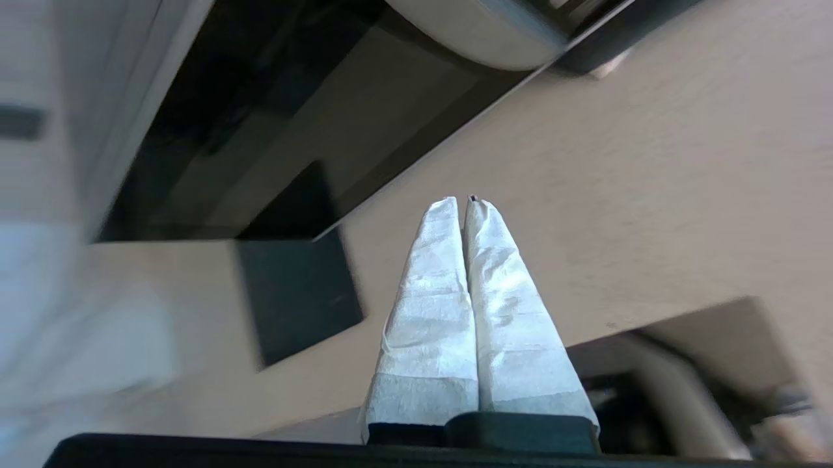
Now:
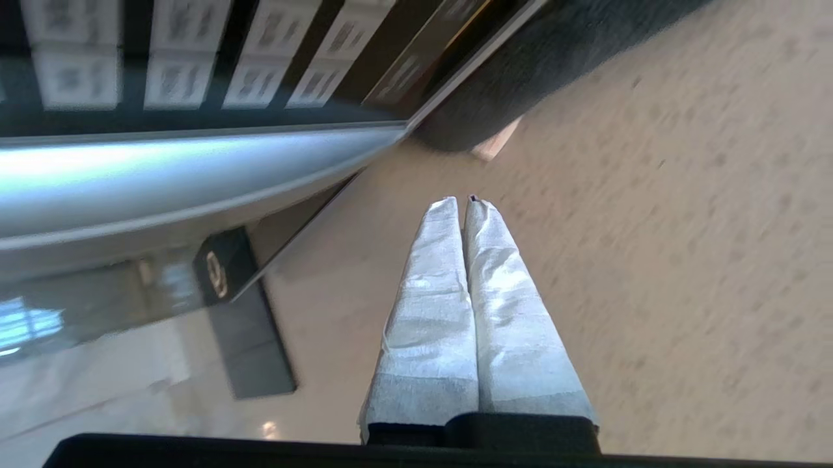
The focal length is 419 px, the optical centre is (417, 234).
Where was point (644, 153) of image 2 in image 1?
[700, 50]
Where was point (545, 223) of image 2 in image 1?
[639, 101]
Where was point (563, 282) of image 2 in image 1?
[650, 133]
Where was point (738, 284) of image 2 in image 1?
[752, 105]
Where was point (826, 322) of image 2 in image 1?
[795, 111]
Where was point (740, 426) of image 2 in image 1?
[758, 182]
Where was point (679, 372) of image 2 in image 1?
[722, 164]
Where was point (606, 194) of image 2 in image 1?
[678, 76]
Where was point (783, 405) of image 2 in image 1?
[779, 161]
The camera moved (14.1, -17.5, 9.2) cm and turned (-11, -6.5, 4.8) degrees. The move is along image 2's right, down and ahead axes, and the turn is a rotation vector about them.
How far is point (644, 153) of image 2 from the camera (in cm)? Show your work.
In image 1: (700, 50)
Lens distortion: small
Without the rotation = (700, 50) rotated by (11, 6.5, -4.8) degrees = (794, -113)
Disparity in y = -113 - 153 = -266 px
Pixels from centre = -113 - 234 = -347 px
Depth = (focal length × move down - pixels from centre × move ahead) / disparity = (419 × (-17.5) - (-347) × 9.2) / (-266) = (-7332.5 - (-3192.4)) / (-266) = -4140.1 / (-266) = 15.6 cm
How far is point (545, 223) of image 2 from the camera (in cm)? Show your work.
In image 1: (639, 101)
Lens distortion: small
Without the rotation = (639, 101) rotated by (11, 6.5, -4.8) degrees = (711, -33)
Disparity in y = -33 - 223 = -256 px
Pixels from centre = -33 - 234 = -267 px
Depth = (focal length × move down - pixels from centre × move ahead) / disparity = (419 × (-17.5) - (-267) × 9.2) / (-256) = (-7332.5 - (-2456.4)) / (-256) = -4876.1 / (-256) = 19.0 cm
